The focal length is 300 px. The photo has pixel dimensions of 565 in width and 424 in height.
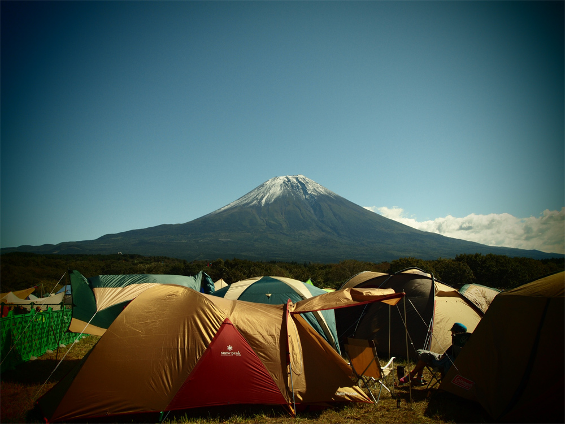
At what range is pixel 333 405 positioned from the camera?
14.7ft

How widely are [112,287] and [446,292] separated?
288 inches

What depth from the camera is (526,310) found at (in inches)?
162

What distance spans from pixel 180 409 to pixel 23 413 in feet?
6.92

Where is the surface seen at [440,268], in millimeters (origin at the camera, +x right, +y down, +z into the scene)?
(14433, 5190, 27844)

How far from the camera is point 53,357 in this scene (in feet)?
23.2

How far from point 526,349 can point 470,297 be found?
5.17m

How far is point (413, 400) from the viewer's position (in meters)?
4.66

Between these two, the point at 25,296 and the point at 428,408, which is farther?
the point at 25,296

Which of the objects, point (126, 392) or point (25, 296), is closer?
point (126, 392)

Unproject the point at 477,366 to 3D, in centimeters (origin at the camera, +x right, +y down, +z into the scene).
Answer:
(282, 223, 442)

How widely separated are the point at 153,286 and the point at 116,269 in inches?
1380

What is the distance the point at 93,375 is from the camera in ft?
13.9

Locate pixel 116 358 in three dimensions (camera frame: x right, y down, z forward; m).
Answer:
(-2.39, 2.10, 4.38)

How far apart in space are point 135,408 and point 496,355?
4968 millimetres

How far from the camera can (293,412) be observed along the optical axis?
422 cm

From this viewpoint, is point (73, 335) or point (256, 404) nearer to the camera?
point (256, 404)

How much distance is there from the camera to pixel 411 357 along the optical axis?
684 cm

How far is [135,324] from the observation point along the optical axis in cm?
468

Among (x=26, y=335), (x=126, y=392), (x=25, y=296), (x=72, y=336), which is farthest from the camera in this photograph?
(x=25, y=296)

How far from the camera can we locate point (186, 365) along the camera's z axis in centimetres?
432

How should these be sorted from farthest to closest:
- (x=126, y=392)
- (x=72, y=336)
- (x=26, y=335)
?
(x=72, y=336), (x=26, y=335), (x=126, y=392)

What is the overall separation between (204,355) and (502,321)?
4.29 meters
